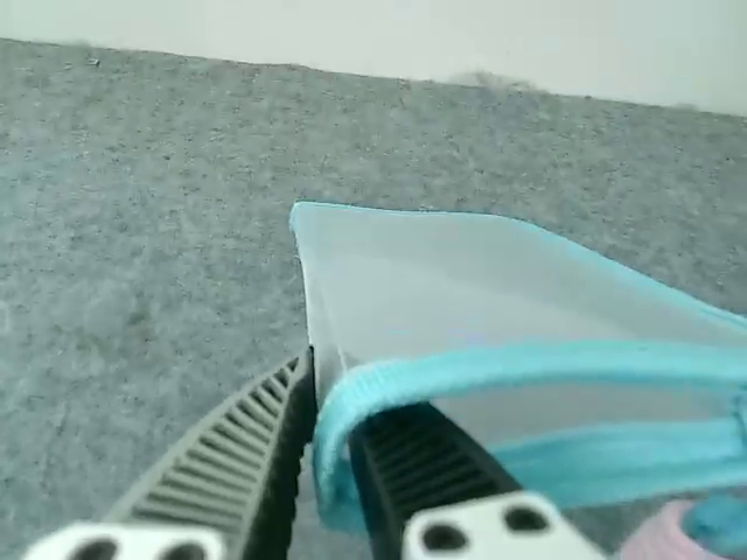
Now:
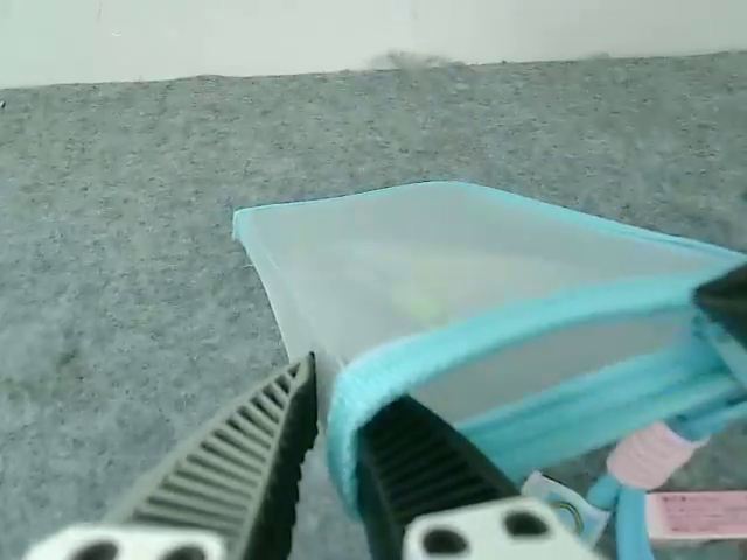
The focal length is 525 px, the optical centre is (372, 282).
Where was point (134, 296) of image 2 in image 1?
[205, 270]
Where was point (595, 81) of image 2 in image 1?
[677, 131]
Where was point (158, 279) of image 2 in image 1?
[229, 257]
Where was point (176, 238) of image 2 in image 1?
[250, 220]
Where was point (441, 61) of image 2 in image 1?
[527, 87]
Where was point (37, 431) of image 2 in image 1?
[101, 384]
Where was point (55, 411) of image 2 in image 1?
[120, 368]
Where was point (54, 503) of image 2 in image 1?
[110, 458]
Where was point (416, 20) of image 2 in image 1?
[508, 43]
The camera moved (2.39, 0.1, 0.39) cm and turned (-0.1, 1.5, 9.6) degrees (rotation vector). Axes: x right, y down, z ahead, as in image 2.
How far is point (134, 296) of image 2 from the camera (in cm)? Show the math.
Same point in image 1: (205, 270)
Lens distortion: small
Without the rotation = (205, 270) rotated by (0.1, -1.5, -9.6) degrees = (190, 298)
Shift in x = 190 - 134 = 56 px
Pixels from centre = 190 - 372 = -182 px
Depth = (focal length * move right - pixels from centre * move ahead) / shift = (525 * 2.39 - (-182) * 0.39) / 56 = (1254.75 - (-70.98)) / 56 = 1325.73 / 56 = 23.7 cm
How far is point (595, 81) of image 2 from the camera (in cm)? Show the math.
Same point in image 1: (677, 131)
Lens distortion: small
Without the rotation = (677, 131) rotated by (0.1, -1.5, -9.6) degrees = (630, 85)
Shift in x = 630 - 595 = 35 px
Pixels from centre = 630 - 372 = 258 px
Depth = (focal length * move right - pixels from centre * move ahead) / shift = (525 * 2.39 - 258 * 0.39) / 35 = (1254.75 - 100.62) / 35 = 1154.13 / 35 = 33.0 cm
